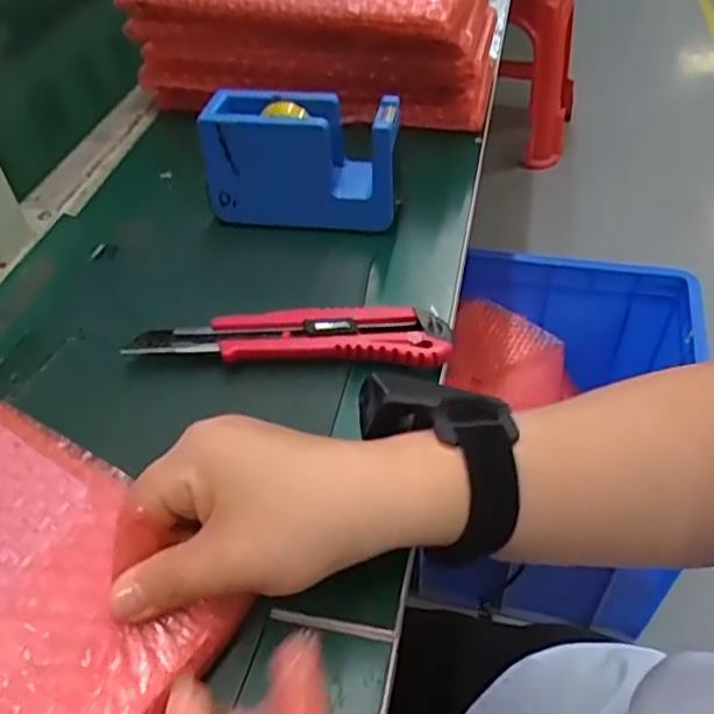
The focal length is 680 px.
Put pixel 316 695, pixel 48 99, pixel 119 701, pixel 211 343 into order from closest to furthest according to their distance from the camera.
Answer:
pixel 316 695 → pixel 119 701 → pixel 211 343 → pixel 48 99

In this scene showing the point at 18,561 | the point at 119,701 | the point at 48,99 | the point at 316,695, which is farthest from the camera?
the point at 48,99

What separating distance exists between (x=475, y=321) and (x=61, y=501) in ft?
2.778

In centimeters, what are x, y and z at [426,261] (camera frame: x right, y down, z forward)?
(5.0, -6.9, 49.3)

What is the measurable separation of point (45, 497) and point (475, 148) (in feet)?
1.377

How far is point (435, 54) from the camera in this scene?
0.517 m

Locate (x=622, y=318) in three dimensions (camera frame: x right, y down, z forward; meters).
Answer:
(0.417, -0.061, 1.075)

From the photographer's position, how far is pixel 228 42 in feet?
1.849

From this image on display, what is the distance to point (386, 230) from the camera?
0.473 metres

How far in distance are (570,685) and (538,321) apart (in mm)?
709

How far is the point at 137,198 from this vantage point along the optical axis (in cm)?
52.5

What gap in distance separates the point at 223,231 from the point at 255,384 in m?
0.153

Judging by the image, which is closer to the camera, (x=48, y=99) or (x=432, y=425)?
(x=432, y=425)

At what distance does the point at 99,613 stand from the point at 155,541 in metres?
0.033

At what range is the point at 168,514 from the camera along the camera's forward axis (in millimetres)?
262

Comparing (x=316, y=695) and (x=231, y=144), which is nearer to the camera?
(x=316, y=695)

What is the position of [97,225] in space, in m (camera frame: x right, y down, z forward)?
(-0.189, -0.096, 0.499)

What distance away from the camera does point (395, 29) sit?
0.499 metres

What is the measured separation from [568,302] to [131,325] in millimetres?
808

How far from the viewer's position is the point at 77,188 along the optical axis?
0.539m

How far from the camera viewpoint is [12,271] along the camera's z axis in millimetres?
472

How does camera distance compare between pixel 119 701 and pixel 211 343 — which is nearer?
pixel 119 701

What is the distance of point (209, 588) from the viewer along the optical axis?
25.1 cm
